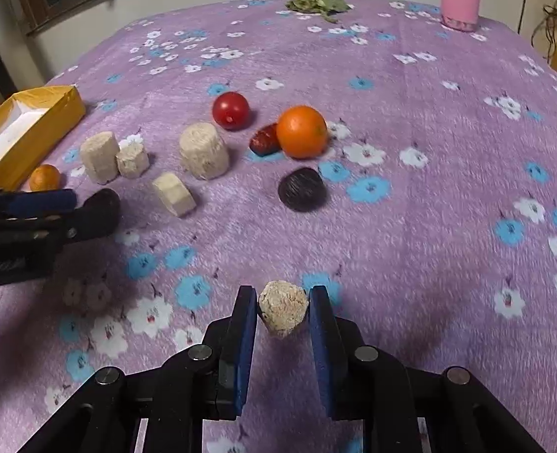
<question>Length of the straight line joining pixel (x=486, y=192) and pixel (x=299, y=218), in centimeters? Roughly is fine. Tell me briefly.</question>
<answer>The distance separating pixel (x=486, y=192) and pixel (x=299, y=218) is roughly 13 cm.</answer>
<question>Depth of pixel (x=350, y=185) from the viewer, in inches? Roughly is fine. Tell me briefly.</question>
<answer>The depth of pixel (x=350, y=185) is 7 in.</answer>
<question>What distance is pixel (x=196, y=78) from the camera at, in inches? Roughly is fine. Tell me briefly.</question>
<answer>Pixel (x=196, y=78) is at a depth of 12 in.</answer>
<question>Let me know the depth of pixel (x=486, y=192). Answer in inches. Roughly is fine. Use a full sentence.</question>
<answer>In this image, the depth of pixel (x=486, y=192) is roughly 7 in.</answer>
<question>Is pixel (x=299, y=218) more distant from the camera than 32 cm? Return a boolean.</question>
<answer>False</answer>
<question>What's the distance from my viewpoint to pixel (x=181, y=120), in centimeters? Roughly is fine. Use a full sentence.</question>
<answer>The estimated depth of pixel (x=181, y=120) from the camera is 25 cm.</answer>
